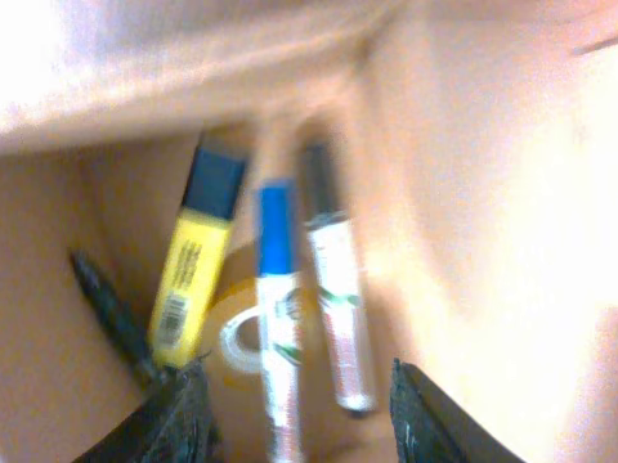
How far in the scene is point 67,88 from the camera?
0.327ft

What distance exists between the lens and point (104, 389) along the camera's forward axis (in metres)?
0.182

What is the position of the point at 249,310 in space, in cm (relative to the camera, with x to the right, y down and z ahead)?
(-3.0, 4.0, 21.0)

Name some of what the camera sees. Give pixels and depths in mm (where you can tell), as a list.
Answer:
- box walls (500, 219)
- dark-capped marker (339, 309): 209 mm
- tape roll (240, 337): 213 mm
- yellow highlighter (193, 263): 198 mm
- blue-capped marker (277, 323): 193 mm
- black pen (111, 315): 190 mm

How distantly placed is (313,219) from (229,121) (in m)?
0.062

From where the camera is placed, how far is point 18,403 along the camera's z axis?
0.133 metres

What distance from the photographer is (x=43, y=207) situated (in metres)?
0.169

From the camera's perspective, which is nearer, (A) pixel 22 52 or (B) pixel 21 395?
(B) pixel 21 395

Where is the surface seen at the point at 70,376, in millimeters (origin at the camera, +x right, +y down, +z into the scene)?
(-94, 57, 162)

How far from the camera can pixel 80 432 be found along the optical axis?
6.26 inches

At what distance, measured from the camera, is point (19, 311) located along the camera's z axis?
5.63 inches

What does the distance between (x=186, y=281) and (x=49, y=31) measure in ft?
0.443

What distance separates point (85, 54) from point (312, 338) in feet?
0.592

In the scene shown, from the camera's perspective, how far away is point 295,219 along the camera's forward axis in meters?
0.207

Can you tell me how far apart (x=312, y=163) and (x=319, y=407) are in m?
0.132

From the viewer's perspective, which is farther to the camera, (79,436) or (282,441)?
(282,441)

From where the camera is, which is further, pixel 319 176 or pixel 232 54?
pixel 319 176

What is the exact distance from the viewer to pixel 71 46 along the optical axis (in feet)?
0.641
